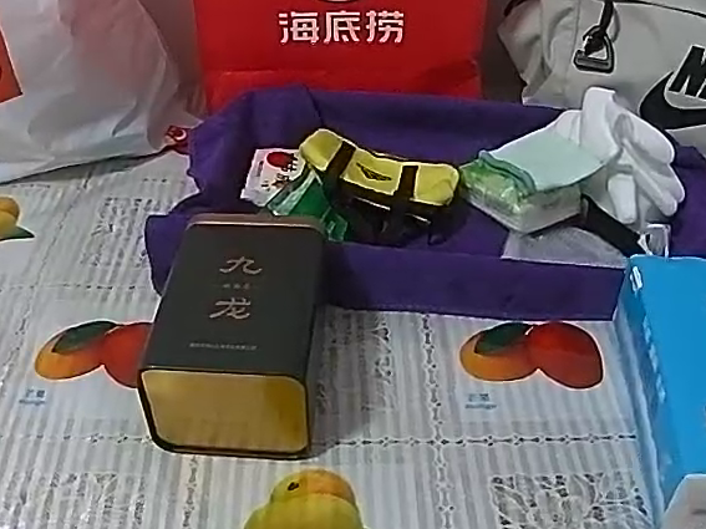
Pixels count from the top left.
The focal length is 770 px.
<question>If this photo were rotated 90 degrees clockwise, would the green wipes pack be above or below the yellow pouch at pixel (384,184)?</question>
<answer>Below</answer>
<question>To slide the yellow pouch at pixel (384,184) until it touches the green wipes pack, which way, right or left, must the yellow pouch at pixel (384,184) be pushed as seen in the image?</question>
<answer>Right</answer>
